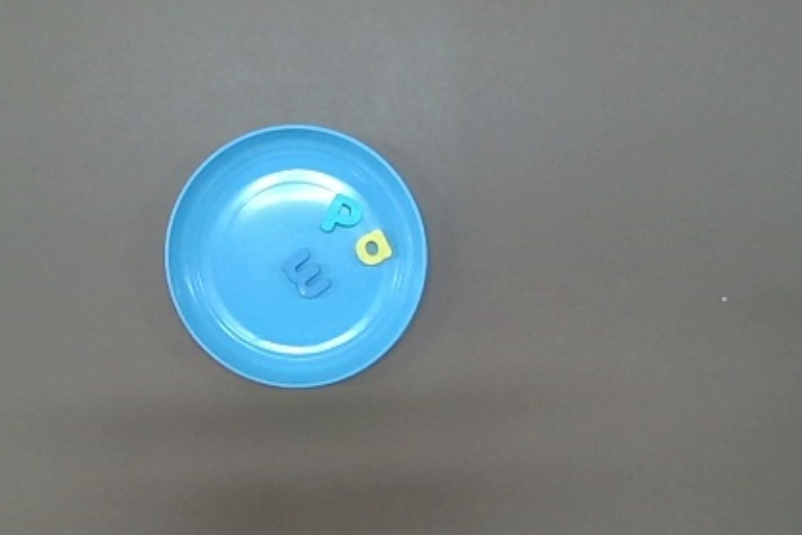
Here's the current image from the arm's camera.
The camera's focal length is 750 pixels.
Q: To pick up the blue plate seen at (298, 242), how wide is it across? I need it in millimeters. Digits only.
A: 197
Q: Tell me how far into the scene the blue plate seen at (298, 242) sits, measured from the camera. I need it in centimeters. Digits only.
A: 57.7
